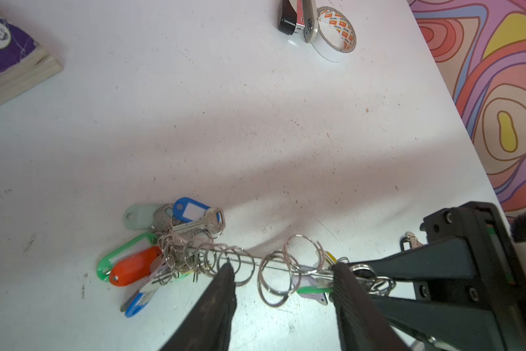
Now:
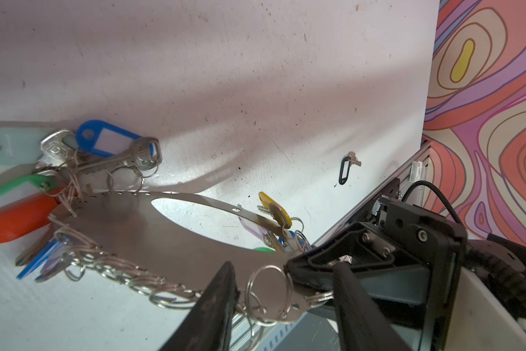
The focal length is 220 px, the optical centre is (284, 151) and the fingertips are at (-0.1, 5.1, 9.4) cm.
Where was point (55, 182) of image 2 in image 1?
[157, 240]
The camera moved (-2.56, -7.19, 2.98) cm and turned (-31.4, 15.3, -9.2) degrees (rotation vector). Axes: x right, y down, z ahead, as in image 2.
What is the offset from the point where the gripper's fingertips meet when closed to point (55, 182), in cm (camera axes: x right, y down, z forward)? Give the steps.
In image 1: (157, 240)
Lens distortion: small
Corrected for the turn = (157, 240) rotated by (31.4, -15.3, 9.2) degrees = (65, 89)
Parallax in y = 89 − 182 = -93 px
Pixels from centre = 89 − 151 = -62 px
Depth = (focal length × move down − pixels from centre × move ahead) ÷ parallax = (220 × (-7.19) − (-62) × 2.98) ÷ (-93) = (-1581.8 − (-184.76)) ÷ (-93) = -1397.04 ÷ (-93) = 15.0 cm
Right of the camera ≈ -15.7 cm
Down from the camera ≈ 2.0 cm
Offset = (right, down, depth) − fingertips = (-15.7, 2.0, 15.0) − (-0.1, 5.1, 9.4) = (-15.6, -3.1, 5.6) cm
Between the fingers? no
